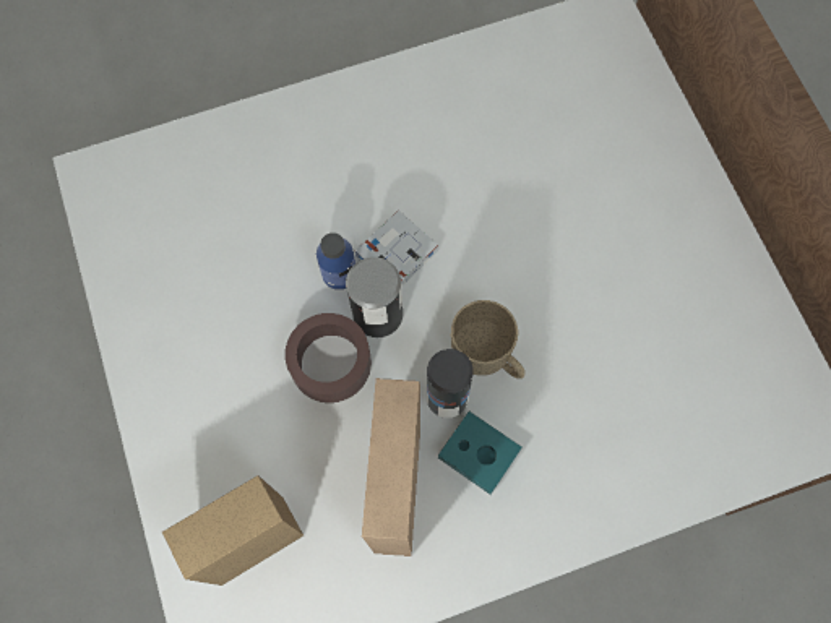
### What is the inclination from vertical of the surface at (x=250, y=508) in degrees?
90

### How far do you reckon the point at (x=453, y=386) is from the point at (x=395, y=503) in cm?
18

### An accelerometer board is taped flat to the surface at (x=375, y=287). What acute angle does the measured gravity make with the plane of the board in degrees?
90

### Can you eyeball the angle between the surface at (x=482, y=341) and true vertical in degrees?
90

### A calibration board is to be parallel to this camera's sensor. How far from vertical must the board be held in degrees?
71

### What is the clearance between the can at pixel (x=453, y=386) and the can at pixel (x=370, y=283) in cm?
8

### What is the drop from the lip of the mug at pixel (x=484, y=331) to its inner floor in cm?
6

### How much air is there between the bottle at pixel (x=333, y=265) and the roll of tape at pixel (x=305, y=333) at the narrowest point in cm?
5

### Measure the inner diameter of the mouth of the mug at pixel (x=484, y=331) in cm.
8

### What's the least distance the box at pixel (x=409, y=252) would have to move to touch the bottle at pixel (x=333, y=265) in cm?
1

